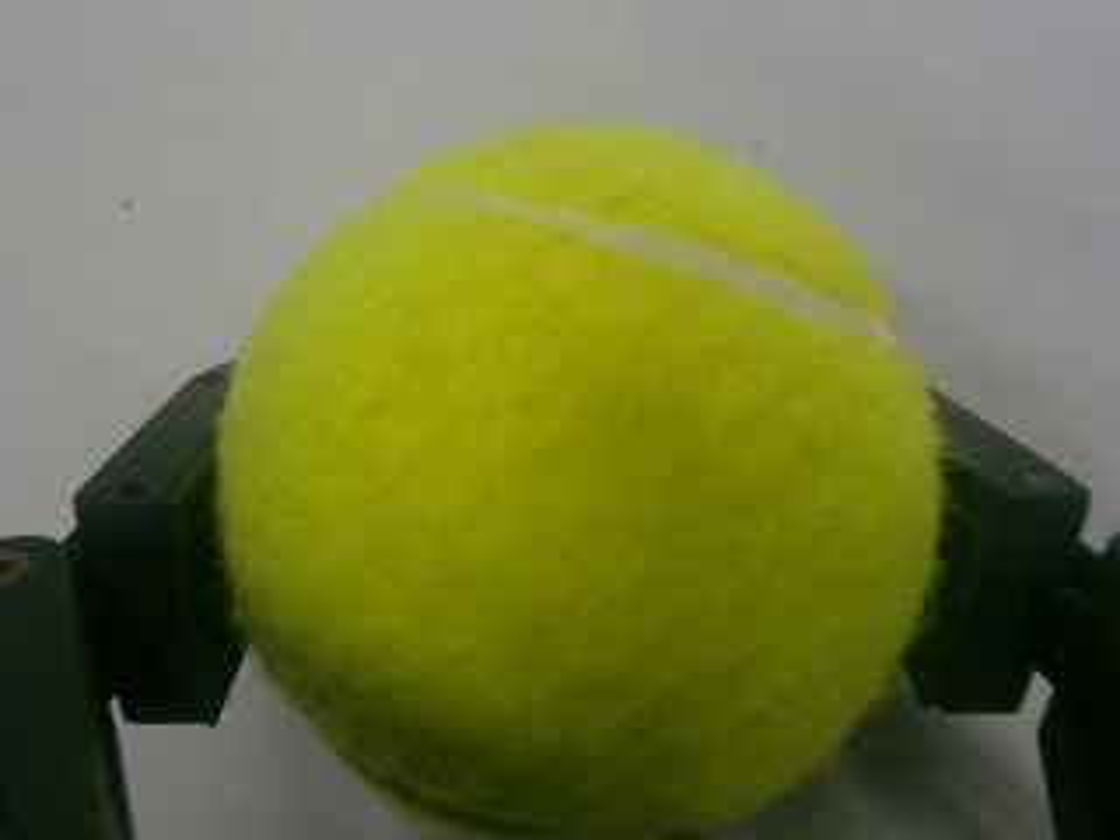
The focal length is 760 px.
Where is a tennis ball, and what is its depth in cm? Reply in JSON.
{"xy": [579, 442], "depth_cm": 5.5}
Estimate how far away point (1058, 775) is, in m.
0.071
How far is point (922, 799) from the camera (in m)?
0.090
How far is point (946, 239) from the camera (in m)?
0.109
